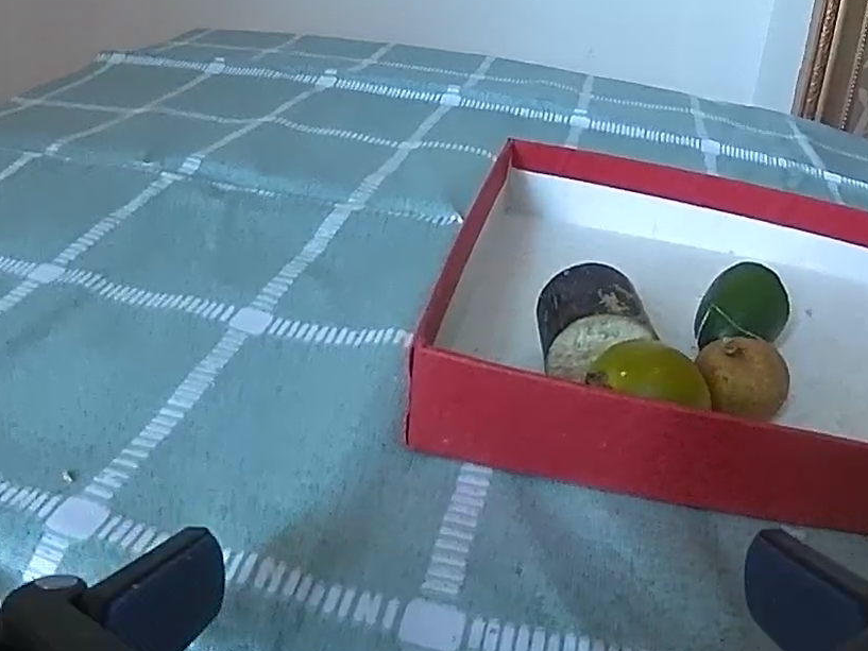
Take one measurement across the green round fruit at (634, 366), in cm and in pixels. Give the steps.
True span: about 3.0 cm
Opposite edges: (596, 359), (705, 380)
Apparent span = sqrt((705 - 596)^2 + (380 - 359)^2) = 111 px
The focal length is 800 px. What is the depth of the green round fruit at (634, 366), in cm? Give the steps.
Depth = focal length * true span / apparent span = 800 * 3.0 / 111 = 21.6 cm
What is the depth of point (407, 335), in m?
0.266
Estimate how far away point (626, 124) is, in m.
0.532
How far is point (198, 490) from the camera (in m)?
0.189
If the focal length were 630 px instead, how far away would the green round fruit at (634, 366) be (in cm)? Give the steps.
Depth = focal length * true span / apparent span = 630 * 3.0 / 111 = 17.0 cm
